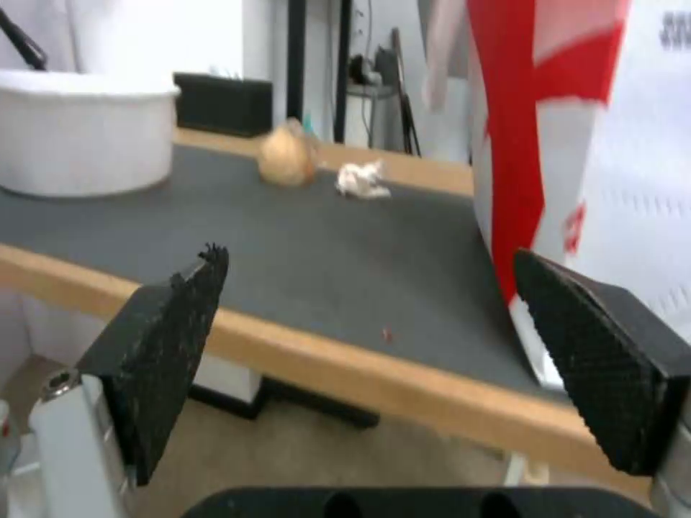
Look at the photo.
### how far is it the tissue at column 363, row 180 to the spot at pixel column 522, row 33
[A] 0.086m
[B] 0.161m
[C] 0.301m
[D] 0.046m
C

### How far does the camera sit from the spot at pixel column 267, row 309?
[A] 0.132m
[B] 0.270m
B

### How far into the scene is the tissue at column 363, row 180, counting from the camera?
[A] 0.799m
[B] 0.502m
B

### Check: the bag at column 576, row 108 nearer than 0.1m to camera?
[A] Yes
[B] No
B

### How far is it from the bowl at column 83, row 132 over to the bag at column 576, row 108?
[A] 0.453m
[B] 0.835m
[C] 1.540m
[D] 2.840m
A

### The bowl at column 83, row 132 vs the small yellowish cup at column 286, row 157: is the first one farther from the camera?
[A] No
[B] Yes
A

